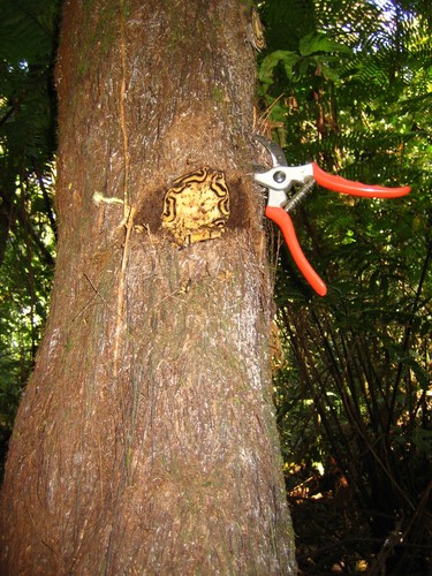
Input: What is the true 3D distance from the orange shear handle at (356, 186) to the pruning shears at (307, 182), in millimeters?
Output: 65
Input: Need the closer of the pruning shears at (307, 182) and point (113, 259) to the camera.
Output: point (113, 259)
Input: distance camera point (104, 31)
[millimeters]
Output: 835
